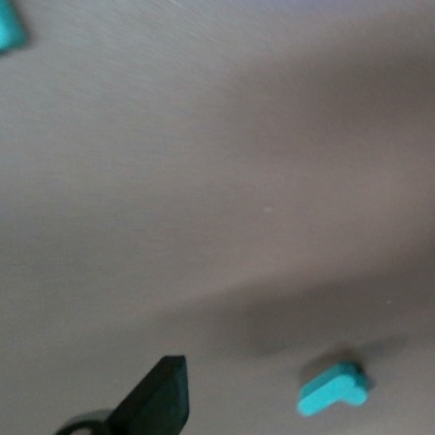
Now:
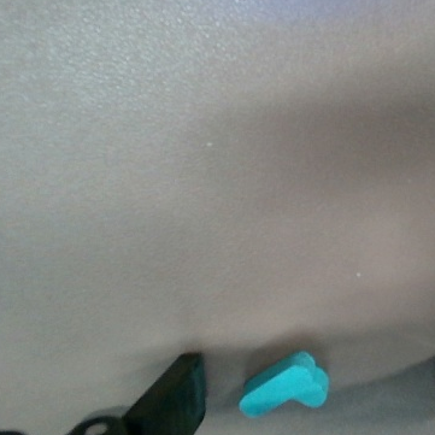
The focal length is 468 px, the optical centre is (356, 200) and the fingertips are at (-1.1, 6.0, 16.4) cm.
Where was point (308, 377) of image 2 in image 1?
[351, 382]
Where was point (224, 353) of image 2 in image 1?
[279, 364]
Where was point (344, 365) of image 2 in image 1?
[380, 369]
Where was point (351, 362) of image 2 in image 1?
[386, 367]
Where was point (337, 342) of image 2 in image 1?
[372, 350]
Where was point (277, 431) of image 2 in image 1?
[328, 428]
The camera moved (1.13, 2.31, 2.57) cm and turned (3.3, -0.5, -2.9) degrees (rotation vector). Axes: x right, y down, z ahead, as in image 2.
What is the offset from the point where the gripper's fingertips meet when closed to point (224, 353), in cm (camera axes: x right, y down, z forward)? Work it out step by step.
Same point in image 1: (279, 364)
Lens distortion: small
With the camera's turn undone = (279, 364) rotated by (-3.3, 0.5, 2.9) degrees = (272, 391)
Disparity in x = 272 - 224 = 48 px
Pixels from centre = 272 - 356 = -84 px
Depth = (focal length * move right - pixels from centre * move ahead) / disparity = (468 * 1.13 - (-84) * 2.57) / 48 = (528.84 - (-215.88)) / 48 = 744.72 / 48 = 15.5 cm
Right of the camera = (x - centre x) * depth / focal length = (224 - 356) * 15.5 / 468 = -4.4 cm
Down from the camera = (y - centre y) * depth / focal length = (353 - 200) * 15.5 / 468 = 5.1 cm
From the fingertips = (right, down, depth) - fingertips = (-4.4, 5.1, 15.5) - (-1.1, 6.0, 16.4) = (-3.3, -0.9, -0.9) cm
Between the fingers? maybe
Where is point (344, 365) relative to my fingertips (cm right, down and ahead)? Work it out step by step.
Same point in image 1: (380, 369)
Lens distortion: small
With the camera's turn undone = (380, 369) rotated by (-3.3, 0.5, 2.9) degrees = (375, 401)
Disparity in y = 401 - 365 = 36 px
Pixels from centre = 401 - 200 = 201 px
Depth = (focal length * move down - pixels from centre * move ahead) / disparity = (468 * 2.31 - 201 * 2.57) / 36 = (1081.08 - 516.57) / 36 = 564.51 / 36 = 15.7 cm
Right of the camera = (x - centre x) * depth / focal length = (344 - 356) * 15.7 / 468 = -0.4 cm
Down from the camera = (y - centre y) * depth / focal length = (365 - 200) * 15.7 / 468 = 5.5 cm
From the fingertips = (right, down, depth) - fingertips = (-0.4, 5.5, 15.7) - (-1.1, 6.0, 16.4) = (0.7, -0.5, -0.7) cm
Between the fingers? yes
